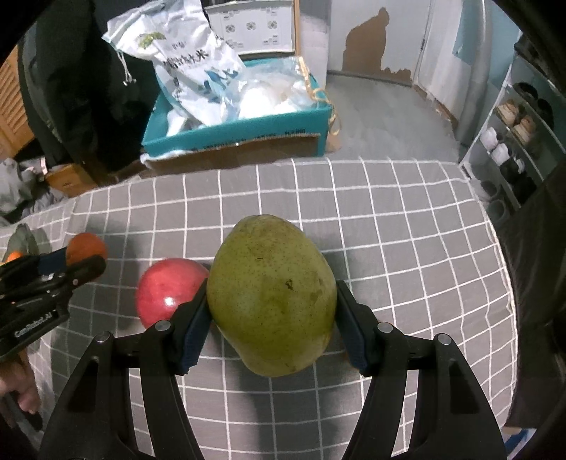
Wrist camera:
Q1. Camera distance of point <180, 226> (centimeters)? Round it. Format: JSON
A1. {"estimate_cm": 22}

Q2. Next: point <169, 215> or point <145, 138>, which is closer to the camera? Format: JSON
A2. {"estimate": "point <169, 215>"}

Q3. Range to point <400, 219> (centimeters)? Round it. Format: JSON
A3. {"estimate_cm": 21}

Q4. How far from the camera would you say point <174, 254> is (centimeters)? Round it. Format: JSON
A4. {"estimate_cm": 21}

